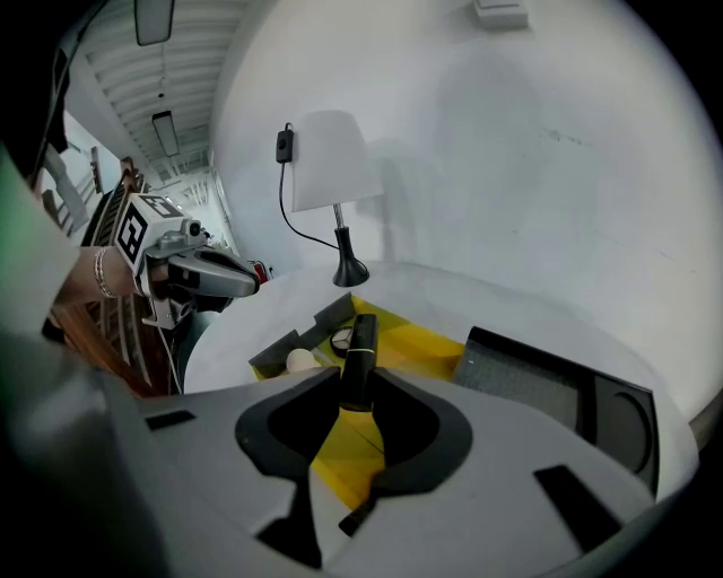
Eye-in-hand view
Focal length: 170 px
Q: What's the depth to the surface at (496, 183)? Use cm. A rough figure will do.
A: 24 cm from the camera.
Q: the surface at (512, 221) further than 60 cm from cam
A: no
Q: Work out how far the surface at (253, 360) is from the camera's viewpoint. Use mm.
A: Close to 195 mm.
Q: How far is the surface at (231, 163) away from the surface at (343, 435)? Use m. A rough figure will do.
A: I get 2.24 m.
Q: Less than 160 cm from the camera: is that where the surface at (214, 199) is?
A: no
